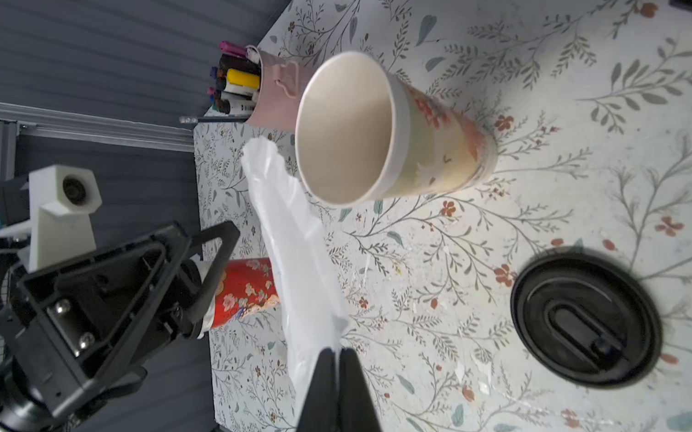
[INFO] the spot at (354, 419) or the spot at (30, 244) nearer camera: the spot at (354, 419)
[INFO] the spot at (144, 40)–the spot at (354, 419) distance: 662 mm
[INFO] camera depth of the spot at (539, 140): 257 mm
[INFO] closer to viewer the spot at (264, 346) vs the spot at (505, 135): the spot at (505, 135)
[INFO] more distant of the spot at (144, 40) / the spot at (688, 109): the spot at (144, 40)
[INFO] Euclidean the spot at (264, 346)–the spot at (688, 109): 622 mm
